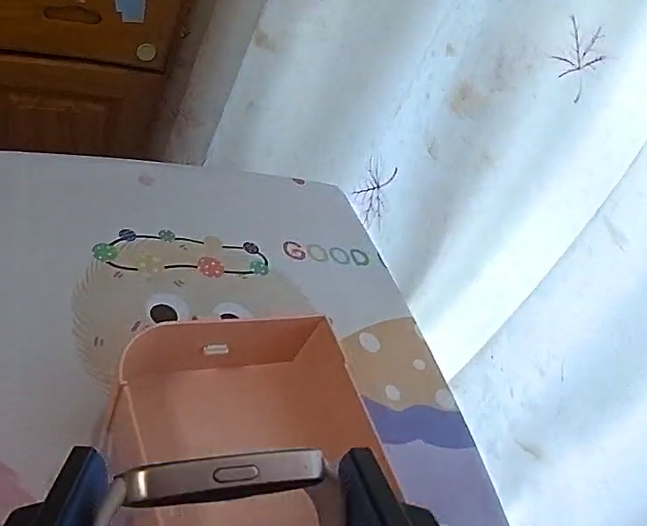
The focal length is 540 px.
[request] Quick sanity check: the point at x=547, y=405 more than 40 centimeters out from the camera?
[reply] no
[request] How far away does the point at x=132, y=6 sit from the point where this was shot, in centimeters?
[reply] approx. 73.3 centimeters
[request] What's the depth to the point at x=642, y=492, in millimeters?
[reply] approx. 261 millimeters
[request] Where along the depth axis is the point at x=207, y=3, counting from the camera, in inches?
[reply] approx. 29.2 inches
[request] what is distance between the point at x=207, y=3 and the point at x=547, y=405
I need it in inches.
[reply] approx. 28.0 inches
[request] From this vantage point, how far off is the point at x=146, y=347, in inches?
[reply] approx. 10.6 inches
